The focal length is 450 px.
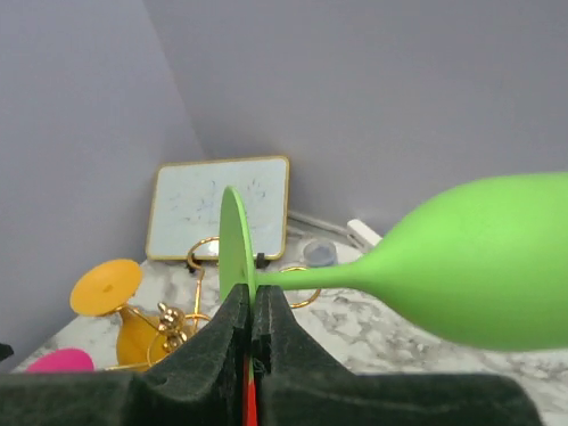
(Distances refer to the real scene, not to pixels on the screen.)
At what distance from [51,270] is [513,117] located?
0.817m

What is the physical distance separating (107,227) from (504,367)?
75.9 cm

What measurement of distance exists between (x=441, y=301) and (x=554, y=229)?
0.049m

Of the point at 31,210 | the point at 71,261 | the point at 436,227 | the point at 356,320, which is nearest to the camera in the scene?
the point at 436,227

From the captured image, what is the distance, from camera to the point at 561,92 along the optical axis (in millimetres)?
524

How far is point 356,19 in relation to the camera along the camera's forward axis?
63.0cm

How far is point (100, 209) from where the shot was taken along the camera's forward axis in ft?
2.936

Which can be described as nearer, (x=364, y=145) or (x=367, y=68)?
(x=367, y=68)

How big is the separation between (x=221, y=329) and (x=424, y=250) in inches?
3.90

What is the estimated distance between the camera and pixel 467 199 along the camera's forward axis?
18.0 cm

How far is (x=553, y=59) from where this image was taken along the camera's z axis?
1.670 ft

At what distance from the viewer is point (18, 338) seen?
820 mm

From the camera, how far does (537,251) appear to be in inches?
6.38

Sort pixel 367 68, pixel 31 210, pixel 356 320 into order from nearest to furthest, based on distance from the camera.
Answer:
1. pixel 367 68
2. pixel 356 320
3. pixel 31 210

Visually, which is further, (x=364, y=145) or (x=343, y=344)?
(x=364, y=145)

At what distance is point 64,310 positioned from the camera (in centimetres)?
88.0

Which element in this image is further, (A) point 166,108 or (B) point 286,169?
(A) point 166,108

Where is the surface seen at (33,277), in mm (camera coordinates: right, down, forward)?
(-468, 120, 819)

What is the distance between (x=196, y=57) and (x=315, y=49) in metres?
0.285

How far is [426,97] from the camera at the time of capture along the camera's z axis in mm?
636

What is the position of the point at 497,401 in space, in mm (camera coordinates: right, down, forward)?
(16, 14, 33)

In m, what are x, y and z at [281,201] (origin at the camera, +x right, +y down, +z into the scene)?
(-0.005, -0.023, 0.877)

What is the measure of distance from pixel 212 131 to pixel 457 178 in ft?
1.774
